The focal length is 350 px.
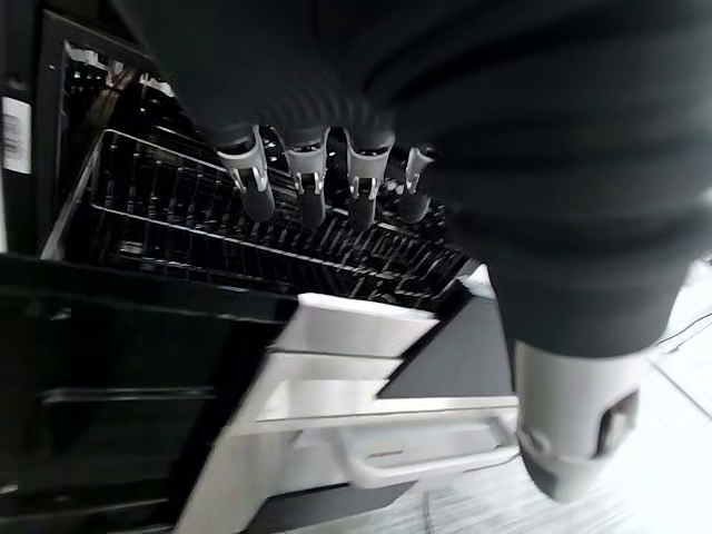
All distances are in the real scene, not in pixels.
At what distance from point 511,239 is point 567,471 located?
6.2cm

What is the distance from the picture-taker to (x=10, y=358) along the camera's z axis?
0.418ft

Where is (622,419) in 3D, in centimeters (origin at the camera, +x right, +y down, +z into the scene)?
(5.5, 2.8, 7.4)

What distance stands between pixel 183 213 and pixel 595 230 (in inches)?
18.06

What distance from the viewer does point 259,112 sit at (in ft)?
0.26

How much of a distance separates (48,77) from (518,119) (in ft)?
1.10

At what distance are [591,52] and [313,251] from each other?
1.614 ft

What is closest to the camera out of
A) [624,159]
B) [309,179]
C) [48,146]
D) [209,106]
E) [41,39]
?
[624,159]

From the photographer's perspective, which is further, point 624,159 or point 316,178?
point 316,178

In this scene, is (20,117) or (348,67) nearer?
(348,67)

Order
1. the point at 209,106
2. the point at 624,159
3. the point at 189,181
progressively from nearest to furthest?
the point at 624,159, the point at 209,106, the point at 189,181

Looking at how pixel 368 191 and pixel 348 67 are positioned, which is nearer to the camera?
pixel 348 67

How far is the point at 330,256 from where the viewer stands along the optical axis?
53.2cm

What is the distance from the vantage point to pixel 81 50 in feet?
0.79

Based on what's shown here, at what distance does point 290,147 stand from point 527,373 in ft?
0.40

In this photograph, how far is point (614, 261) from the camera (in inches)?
2.04

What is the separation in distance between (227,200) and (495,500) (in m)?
0.98

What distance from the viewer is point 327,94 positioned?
7.2 centimetres

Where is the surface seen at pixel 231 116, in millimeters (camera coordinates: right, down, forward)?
(-31, -40, 81)

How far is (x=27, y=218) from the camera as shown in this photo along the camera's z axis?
1.040ft

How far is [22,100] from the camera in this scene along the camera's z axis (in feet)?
0.81

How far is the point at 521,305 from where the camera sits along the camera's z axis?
6.8 cm

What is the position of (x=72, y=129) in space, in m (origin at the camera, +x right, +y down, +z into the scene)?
(-0.240, -0.131, 0.285)
